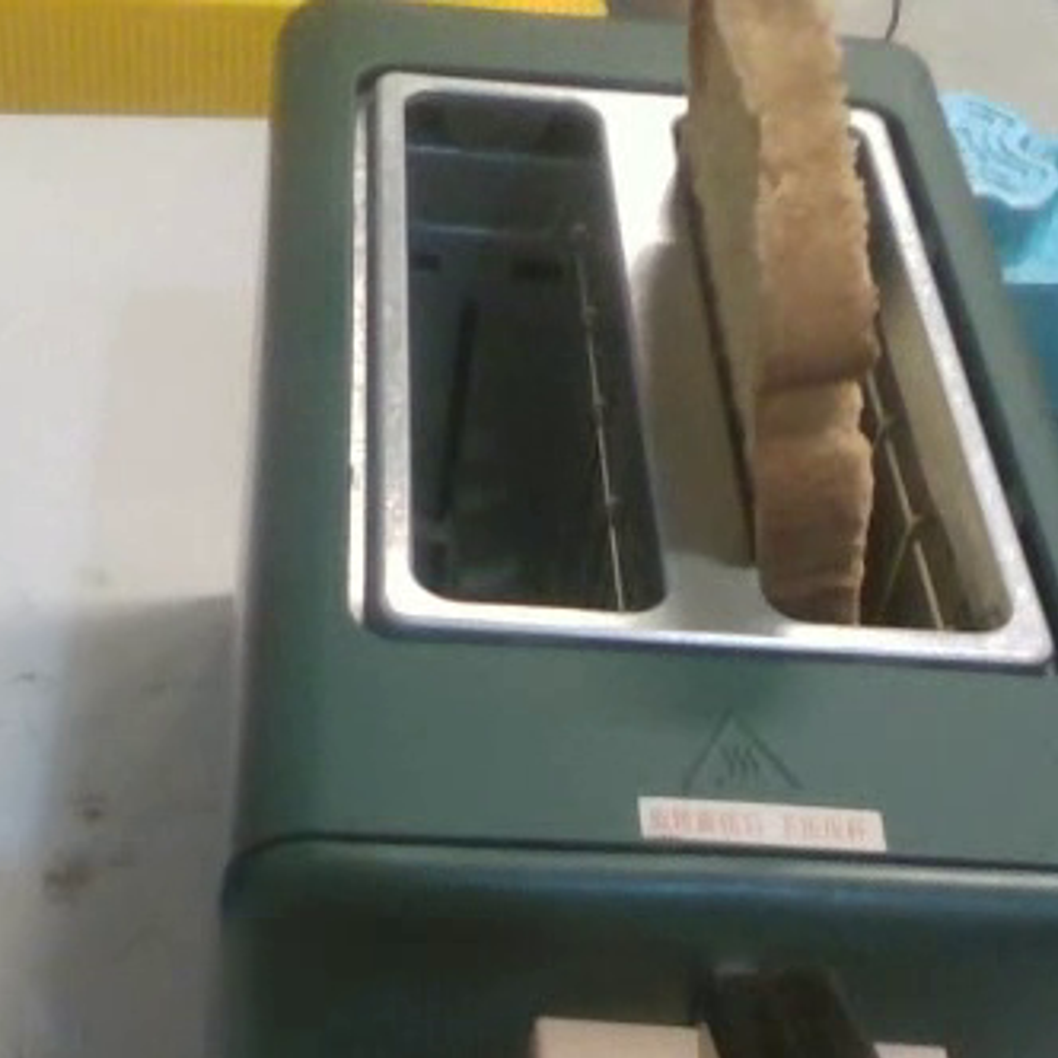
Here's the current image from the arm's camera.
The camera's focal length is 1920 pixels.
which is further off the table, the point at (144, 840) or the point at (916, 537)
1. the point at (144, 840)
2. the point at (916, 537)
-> 2
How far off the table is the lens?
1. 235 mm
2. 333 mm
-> 2
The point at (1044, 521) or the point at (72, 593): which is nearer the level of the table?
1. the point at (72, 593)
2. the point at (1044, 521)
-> 1
